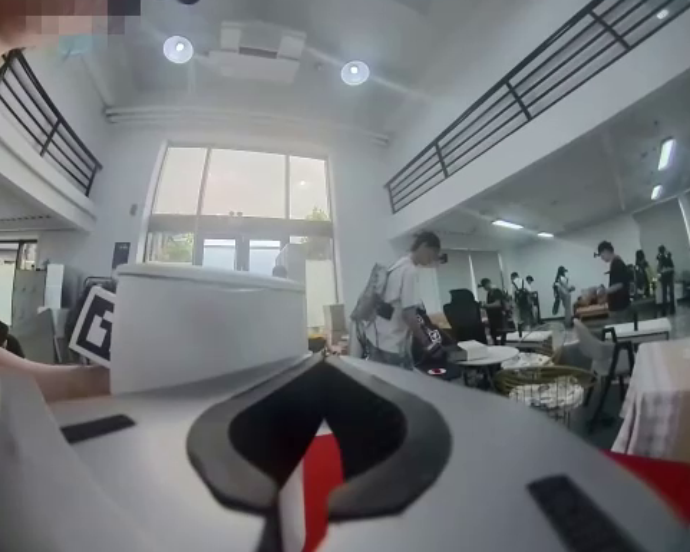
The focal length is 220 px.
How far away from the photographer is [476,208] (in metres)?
3.196

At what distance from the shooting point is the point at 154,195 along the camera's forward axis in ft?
9.599

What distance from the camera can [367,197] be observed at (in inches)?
171.78

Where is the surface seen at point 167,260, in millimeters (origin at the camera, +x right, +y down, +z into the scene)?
(-2990, -203, 3018)

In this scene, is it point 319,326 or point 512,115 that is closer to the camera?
point 512,115

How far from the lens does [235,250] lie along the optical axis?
3.518m

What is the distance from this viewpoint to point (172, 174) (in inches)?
122.82

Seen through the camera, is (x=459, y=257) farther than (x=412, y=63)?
Yes

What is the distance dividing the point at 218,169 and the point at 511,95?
4.872m

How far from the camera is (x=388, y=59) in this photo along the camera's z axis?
2.839 m

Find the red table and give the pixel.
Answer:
(663, 476)

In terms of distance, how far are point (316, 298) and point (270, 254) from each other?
1.154 m

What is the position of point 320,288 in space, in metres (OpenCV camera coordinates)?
(-0.445, 0.241, 3.963)

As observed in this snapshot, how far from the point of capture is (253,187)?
373.6 centimetres

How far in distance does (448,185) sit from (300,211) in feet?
8.756

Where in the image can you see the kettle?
[211,323]

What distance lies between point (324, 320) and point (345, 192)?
8.310ft

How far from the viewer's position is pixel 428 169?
3.338 m

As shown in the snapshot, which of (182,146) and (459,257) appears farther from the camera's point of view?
(459,257)
